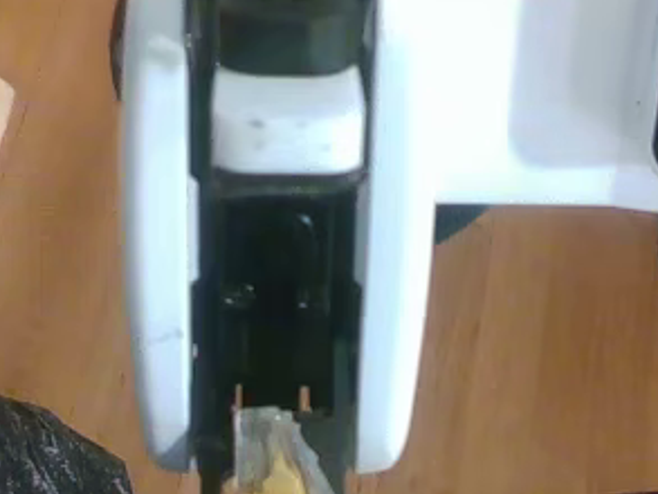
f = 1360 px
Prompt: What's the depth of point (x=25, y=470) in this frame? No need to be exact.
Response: 0.6 meters.

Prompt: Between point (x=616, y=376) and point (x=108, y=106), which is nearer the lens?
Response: Point (x=108, y=106).

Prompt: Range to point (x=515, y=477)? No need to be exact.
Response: 2.4 meters.

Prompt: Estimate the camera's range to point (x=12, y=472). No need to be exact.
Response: 0.6 meters.

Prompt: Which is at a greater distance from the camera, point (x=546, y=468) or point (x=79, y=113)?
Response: Point (x=546, y=468).

